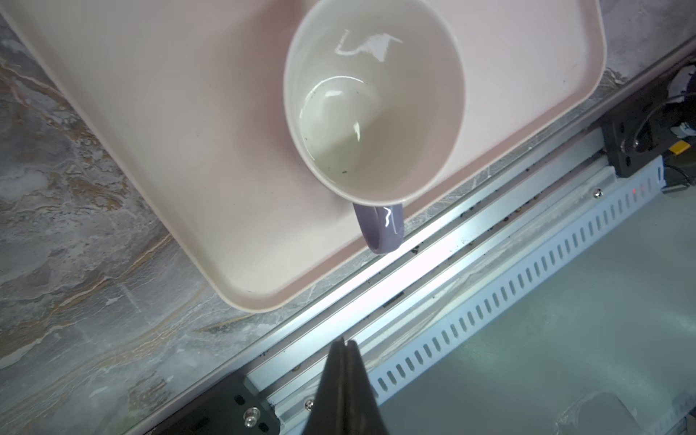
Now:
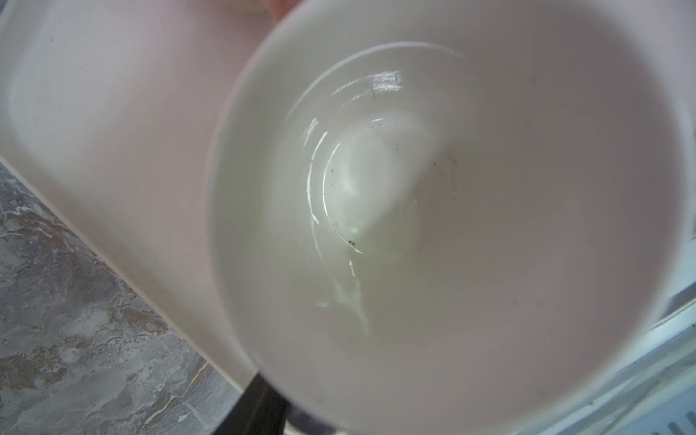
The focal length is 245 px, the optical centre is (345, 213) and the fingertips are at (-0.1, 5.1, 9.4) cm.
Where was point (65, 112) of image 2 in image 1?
out of view
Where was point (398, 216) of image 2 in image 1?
[348, 146]
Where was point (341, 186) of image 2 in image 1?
[313, 115]
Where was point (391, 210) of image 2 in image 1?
[344, 141]
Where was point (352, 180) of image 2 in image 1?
[322, 113]
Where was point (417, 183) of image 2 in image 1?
[364, 128]
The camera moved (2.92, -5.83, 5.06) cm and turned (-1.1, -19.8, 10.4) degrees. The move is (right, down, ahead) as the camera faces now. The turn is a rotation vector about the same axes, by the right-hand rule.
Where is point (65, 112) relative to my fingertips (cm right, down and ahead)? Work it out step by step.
Match in image 1: out of view, so can't triangulate
Depth: about 13.5 cm
Right of the camera: about -15.5 cm
Down from the camera: about -5.2 cm
From the fingertips = (right, down, depth) - fingertips = (-15.5, -5.2, 13.5) - (-0.1, 5.1, 9.4) = (-15.4, -10.3, 4.1) cm
Would the fingertips close on that exact spot? no
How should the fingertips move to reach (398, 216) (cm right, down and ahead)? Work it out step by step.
Match in image 1: (348, 146)
Lens distortion: small
Corrected for the turn = (348, 146) rotated by (1.1, 19.8, -10.4) degrees = (422, 129)
Shift in y = 129 - 216 = -87 px
Pixels from centre = 129 - 213 = -84 px
Depth = (focal length * move down - pixels from centre * move ahead) / shift = (245 * (-5.83) - (-84) * 5.06) / (-87) = (-1428.35 - (-425.04)) / (-87) = -1003.31 / (-87) = 11.5 cm
Right of the camera = (x - centre x) * depth / focal length = (398 - 345) * 11.5 / 245 = 2.5 cm
Down from the camera = (y - centre y) * depth / focal length = (216 - 213) * 11.5 / 245 = 0.1 cm
From the fingertips = (right, down, depth) - fingertips = (2.5, 0.1, 11.5) - (-0.1, 5.1, 9.4) = (2.6, -5.0, 2.1) cm
Would the fingertips close on that exact spot? no
